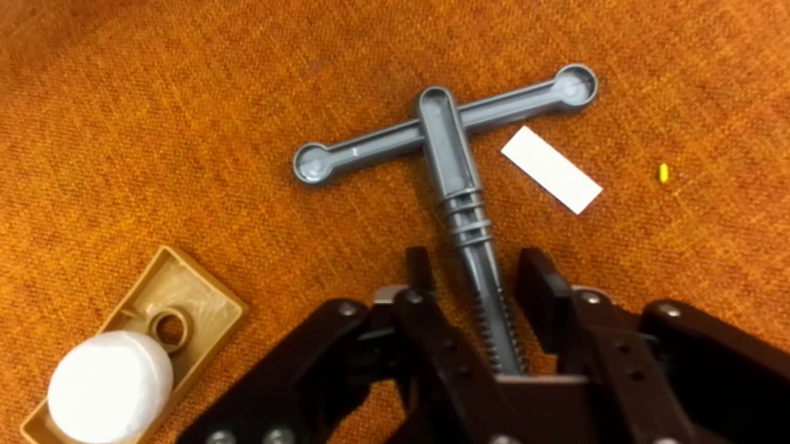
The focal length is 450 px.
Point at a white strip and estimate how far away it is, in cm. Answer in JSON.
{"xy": [536, 158], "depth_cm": 16.4}
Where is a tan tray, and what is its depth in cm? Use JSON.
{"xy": [176, 290], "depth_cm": 17.1}
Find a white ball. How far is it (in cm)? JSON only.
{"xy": [111, 384], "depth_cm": 14.0}
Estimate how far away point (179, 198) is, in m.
0.177
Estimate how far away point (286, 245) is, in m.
0.171
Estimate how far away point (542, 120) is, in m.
0.167
